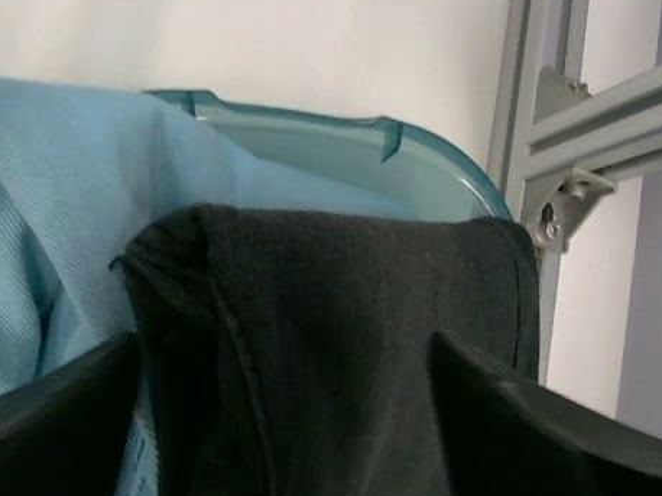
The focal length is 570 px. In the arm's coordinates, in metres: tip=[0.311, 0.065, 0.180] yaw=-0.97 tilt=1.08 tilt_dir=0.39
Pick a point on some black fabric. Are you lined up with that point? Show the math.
Black fabric: at (288, 324)
Where the gripper would land if it went straight down: (285, 342)
Offset right in the image ≈ -0.001 m
Offset up in the image ≈ 0.003 m
Image right, in the arm's axes = (cos(yaw), sin(yaw)) = (cos(-0.97), sin(-0.97)) = (0.565, -0.825)
Image up, in the arm's axes = (-sin(yaw), cos(yaw)) = (0.825, 0.565)
Move = offset right × image right + offset up × image up = -0.001 × (0.565, -0.825) + 0.003 × (0.825, 0.565) = (0.002, 0.003) m
New position = tip + move = (0.311, 0.065) + (0.002, 0.003) = (0.313, 0.068) m
Distance to move = √(0.002² + 0.003²) = 0.004 m
Lined up (within 0.02 m)? 0.004 < 0.02, so yes
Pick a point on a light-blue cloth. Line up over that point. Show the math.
Light-blue cloth: at (12, 187)
Where the gripper would land if it went straight down: (285, 342)
Offset right in the image ≈ -0.070 m
Offset up in the image ≈ 0.041 m
Image right, in the arm's axes = (cos(yaw), sin(yaw)) = (cos(-0.97), sin(-0.97)) = (0.565, -0.825)
Image up, in the arm's axes = (-sin(yaw), cos(yaw)) = (0.825, 0.565)
Move = offset right × image right + offset up × image up = -0.070 × (0.565, -0.825) + 0.041 × (0.825, 0.565) = (-0.006, 0.081) m
New position = tip + move = (0.311, 0.065) + (-0.006, 0.081) = (0.305, 0.146) m
Distance to move = √((-0.006)² + 0.081²) = 0.081 m
Lined up before the move (within 0.02 m)? 0.081 ≥ 0.02, so no
